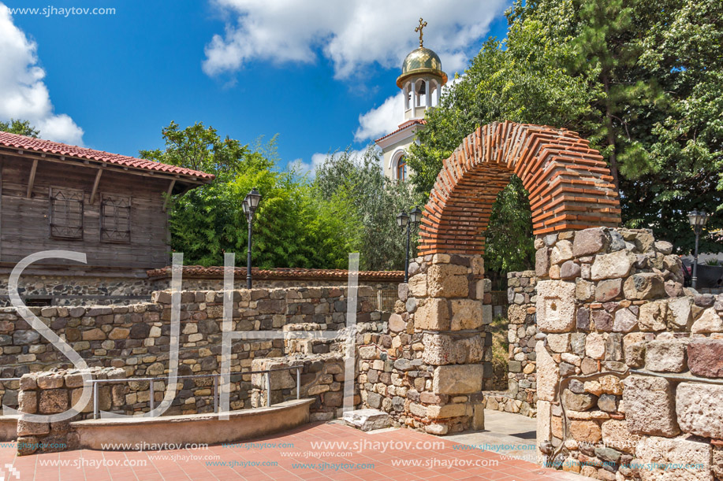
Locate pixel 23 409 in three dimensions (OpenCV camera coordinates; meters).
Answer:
(-3.97, 1.99, 5.94)

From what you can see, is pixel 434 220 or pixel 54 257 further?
pixel 54 257

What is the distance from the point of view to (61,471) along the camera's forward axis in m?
5.23

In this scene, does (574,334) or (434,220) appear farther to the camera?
(434,220)

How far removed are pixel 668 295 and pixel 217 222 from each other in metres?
15.4

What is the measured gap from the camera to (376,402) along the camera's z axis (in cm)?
773

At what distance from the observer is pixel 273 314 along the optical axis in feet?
36.9

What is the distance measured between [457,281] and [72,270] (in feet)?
41.6

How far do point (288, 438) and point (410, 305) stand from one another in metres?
2.40

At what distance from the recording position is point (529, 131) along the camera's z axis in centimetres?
548

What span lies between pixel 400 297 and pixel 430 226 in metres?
1.21

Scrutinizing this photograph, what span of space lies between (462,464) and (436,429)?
123cm

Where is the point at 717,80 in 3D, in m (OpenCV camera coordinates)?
(10.63, -4.79, 15.13)

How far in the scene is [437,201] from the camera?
6.96m

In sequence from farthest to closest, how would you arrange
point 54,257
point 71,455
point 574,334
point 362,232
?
point 362,232 > point 54,257 > point 71,455 > point 574,334

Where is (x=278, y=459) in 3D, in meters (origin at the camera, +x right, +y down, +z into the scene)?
(-0.93, 2.45, 5.66)

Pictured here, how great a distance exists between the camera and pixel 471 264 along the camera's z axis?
23.2 feet

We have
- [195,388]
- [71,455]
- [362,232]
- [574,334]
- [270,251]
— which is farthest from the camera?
[362,232]

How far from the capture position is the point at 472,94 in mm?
17016

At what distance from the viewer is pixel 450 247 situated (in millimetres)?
6949

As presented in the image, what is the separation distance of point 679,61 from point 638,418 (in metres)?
16.1

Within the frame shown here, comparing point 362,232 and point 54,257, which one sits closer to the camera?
point 54,257

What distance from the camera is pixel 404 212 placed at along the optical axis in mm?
15773
